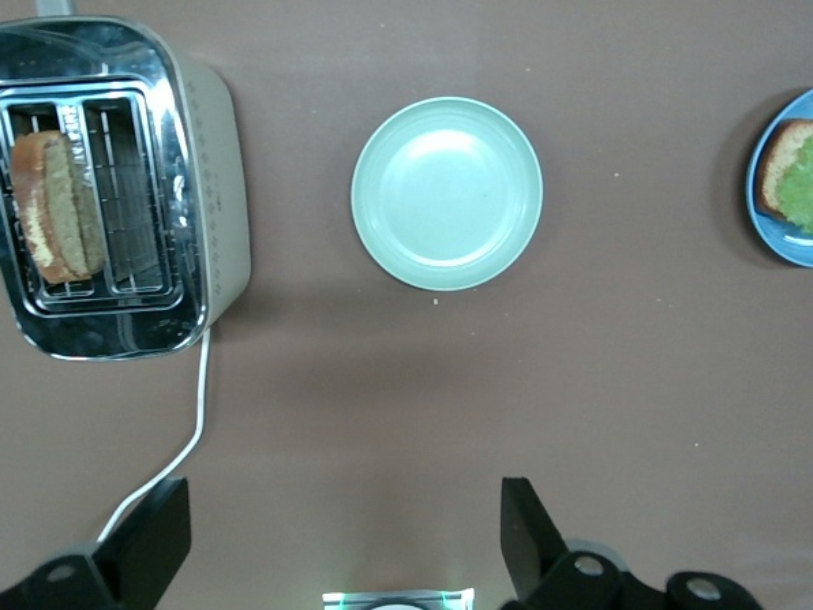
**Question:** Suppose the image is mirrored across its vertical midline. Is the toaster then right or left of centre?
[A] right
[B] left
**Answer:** [A]

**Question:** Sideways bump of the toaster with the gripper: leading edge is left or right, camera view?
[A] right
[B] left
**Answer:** [B]

